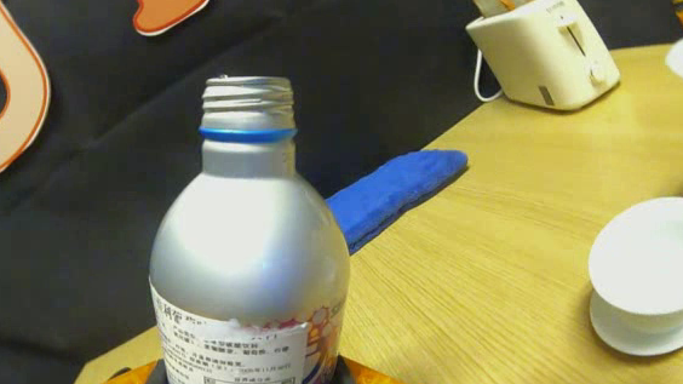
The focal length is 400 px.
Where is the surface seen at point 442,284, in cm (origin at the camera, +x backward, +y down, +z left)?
(-29.0, 7.9, -8.2)

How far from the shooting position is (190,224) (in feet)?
0.298

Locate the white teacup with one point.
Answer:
[661,256]

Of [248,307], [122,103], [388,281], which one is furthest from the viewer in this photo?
[122,103]

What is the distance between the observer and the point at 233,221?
0.295ft

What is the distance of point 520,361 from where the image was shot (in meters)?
0.185

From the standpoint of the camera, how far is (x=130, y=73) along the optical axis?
1.341ft

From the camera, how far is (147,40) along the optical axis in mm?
403

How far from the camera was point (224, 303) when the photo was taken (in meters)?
0.085

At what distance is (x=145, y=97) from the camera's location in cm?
42.5

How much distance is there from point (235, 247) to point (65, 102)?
0.462m

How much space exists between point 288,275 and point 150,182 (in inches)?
17.31

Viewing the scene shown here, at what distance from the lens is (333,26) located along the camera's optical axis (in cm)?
49.3

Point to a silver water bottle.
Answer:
(250, 250)

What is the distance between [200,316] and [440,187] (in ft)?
1.319

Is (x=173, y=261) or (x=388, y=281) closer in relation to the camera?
(x=173, y=261)

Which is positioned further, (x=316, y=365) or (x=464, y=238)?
(x=464, y=238)

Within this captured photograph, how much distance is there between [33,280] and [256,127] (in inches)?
22.38

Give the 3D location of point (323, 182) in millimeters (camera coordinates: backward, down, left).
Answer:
(-546, -16, 24)
